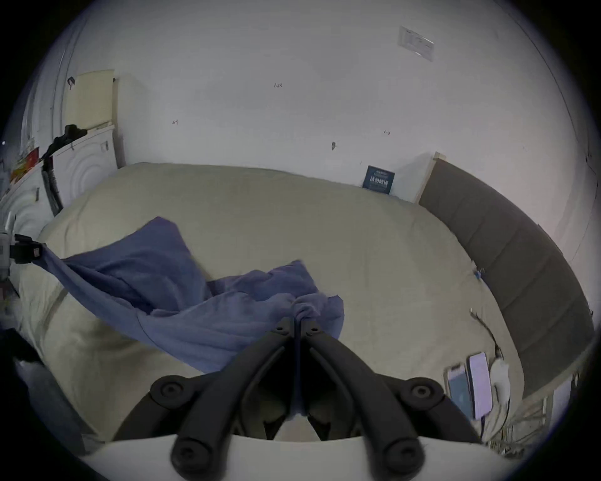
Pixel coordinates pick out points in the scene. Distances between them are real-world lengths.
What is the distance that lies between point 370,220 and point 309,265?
0.33 m

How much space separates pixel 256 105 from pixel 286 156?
0.33m

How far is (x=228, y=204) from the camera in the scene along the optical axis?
0.53 metres

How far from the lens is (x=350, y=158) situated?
0.89 metres

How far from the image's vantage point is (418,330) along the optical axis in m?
0.28

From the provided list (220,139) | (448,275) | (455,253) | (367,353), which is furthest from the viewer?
(220,139)

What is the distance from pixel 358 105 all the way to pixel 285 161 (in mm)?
503

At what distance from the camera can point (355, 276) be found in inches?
14.69

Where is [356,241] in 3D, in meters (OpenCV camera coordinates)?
(0.153, 0.002, 0.475)

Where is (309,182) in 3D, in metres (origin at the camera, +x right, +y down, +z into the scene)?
(0.045, -0.287, 0.836)

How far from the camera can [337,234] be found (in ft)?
1.61

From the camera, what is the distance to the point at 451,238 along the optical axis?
552 mm

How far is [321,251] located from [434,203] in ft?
2.49

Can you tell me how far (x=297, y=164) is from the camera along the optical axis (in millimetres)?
930

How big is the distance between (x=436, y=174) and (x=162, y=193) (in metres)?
1.31

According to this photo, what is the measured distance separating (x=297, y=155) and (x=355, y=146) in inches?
12.61

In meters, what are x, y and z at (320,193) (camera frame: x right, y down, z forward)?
(0.085, -0.200, 0.728)

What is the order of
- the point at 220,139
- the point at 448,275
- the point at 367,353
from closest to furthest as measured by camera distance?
the point at 367,353, the point at 448,275, the point at 220,139

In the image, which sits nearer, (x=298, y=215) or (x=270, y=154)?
(x=298, y=215)

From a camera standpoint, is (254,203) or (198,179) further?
(198,179)

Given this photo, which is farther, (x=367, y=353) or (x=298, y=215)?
(x=298, y=215)

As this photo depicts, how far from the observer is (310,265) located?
380 millimetres

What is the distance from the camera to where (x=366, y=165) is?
0.90m
